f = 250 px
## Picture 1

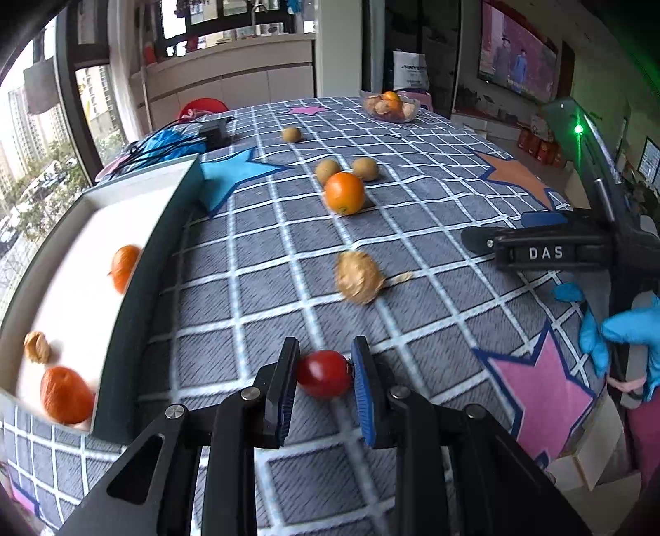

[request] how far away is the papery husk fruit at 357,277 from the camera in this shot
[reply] 136 millimetres
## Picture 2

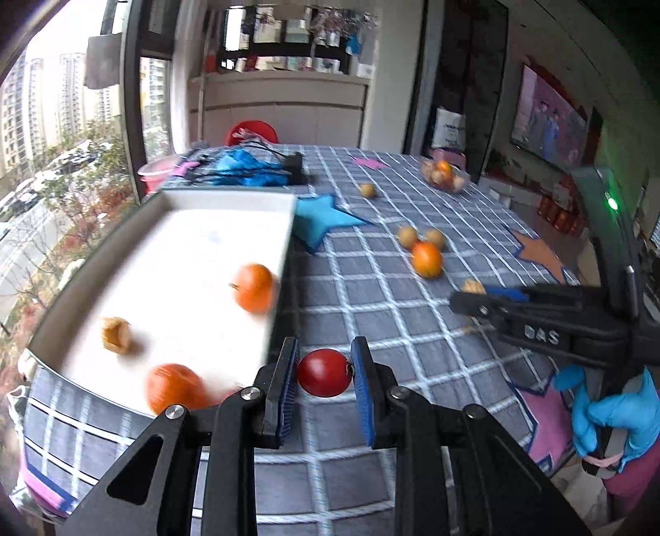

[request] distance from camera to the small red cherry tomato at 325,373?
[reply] 103 millimetres
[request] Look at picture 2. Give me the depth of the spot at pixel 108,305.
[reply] 176 millimetres
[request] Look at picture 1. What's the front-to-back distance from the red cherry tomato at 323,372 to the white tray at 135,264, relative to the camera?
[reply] 23 millimetres
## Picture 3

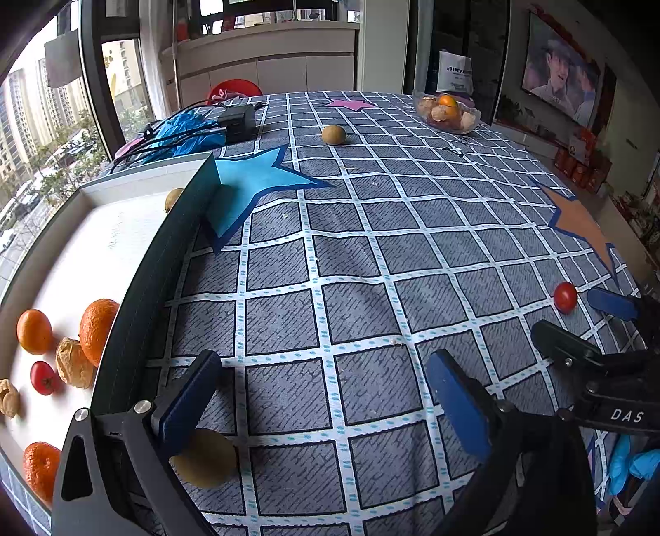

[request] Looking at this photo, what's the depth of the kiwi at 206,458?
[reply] 70 millimetres
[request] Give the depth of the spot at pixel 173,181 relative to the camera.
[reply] 200 millimetres
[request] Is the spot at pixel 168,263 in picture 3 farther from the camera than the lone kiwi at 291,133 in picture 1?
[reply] No
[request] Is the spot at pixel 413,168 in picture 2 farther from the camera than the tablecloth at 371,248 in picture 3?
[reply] Yes
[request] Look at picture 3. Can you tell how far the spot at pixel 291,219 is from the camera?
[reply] 175 millimetres
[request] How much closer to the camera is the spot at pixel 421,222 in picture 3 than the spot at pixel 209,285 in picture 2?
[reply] 37 millimetres
